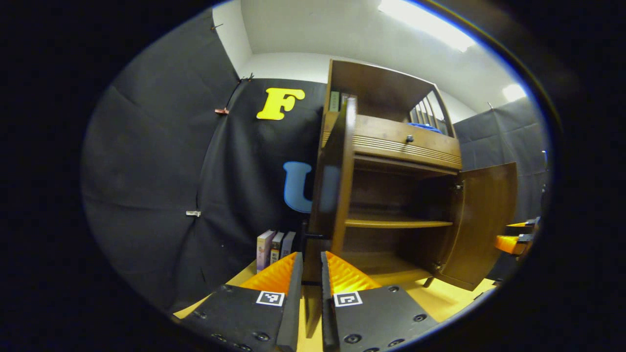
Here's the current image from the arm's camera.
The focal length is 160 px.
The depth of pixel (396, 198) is 0.761 m.
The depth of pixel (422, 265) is 0.505 m.
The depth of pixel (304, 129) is 0.959 m.
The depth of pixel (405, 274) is 0.483 m.
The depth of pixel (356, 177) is 0.800 m.
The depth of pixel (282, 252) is 0.513 m.
